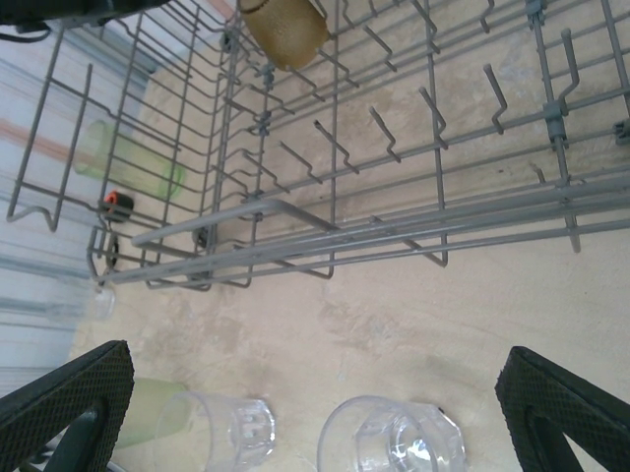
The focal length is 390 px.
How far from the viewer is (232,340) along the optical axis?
0.466m

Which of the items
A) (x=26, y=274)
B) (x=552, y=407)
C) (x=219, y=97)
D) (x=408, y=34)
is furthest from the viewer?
(x=26, y=274)

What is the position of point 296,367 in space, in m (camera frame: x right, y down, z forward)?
(-0.016, 0.138, 0.401)

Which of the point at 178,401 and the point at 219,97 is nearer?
the point at 178,401

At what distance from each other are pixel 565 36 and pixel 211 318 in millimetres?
472

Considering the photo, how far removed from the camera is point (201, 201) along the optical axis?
57.1 cm

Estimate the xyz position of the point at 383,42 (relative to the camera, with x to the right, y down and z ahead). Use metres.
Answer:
(0.082, -0.221, 0.447)

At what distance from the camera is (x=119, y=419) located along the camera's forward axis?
0.299 ft

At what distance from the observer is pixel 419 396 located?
320 mm

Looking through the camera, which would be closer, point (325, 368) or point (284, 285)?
point (325, 368)

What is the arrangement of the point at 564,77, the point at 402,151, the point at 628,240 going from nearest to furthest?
the point at 628,240 < the point at 564,77 < the point at 402,151

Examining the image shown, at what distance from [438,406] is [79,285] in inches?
29.01

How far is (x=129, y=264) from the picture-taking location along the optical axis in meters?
0.665

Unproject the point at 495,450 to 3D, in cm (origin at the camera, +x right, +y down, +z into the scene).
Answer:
(13.3, 15.8, 27.8)

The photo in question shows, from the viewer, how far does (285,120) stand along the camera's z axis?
52.3 cm

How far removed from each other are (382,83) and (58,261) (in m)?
0.688

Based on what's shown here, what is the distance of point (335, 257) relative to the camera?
411mm

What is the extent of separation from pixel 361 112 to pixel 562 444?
41.2 cm

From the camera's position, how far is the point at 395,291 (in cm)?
36.0

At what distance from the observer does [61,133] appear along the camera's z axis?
29.72 inches

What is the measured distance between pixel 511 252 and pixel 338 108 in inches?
10.44

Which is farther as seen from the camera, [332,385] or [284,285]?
[284,285]

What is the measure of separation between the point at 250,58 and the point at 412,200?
393 mm
